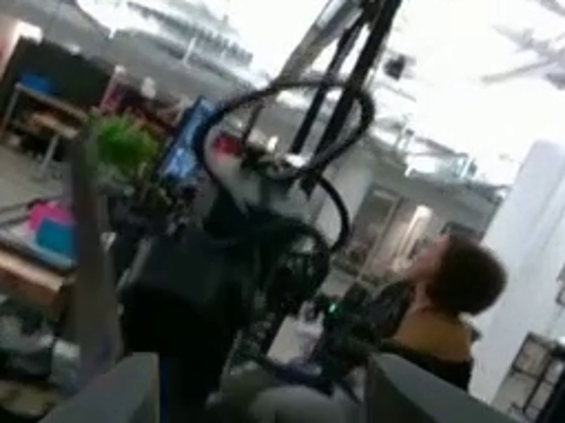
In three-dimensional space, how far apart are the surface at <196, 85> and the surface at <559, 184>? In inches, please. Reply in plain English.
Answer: The Euclidean distance from the surface at <196, 85> to the surface at <559, 184> measures 104.6in.
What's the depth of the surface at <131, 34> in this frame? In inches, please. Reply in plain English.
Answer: From the viewpoint of this photo, the surface at <131, 34> is 210.7in away.
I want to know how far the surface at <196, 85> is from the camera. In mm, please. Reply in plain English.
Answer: Along the camera's viewing axis, the surface at <196, 85> is 5431mm out.
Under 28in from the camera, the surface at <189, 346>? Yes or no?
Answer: yes
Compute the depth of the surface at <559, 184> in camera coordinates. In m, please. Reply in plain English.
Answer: The z-distance from the camera to the surface at <559, 184> is 5.090m.
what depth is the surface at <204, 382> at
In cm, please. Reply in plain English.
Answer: In camera coordinates, the surface at <204, 382> has a depth of 34.4cm.
